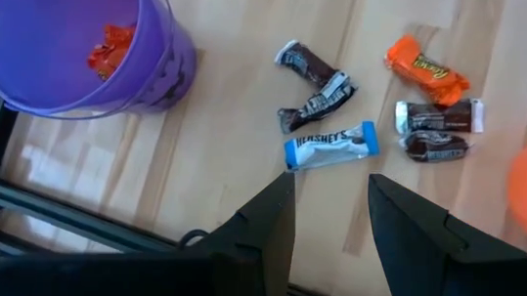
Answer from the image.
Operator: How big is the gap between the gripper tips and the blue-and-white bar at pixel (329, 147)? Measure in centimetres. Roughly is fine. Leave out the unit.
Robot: 18
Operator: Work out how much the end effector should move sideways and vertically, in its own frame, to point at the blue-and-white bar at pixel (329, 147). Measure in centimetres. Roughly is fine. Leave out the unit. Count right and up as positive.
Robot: [1, -6]
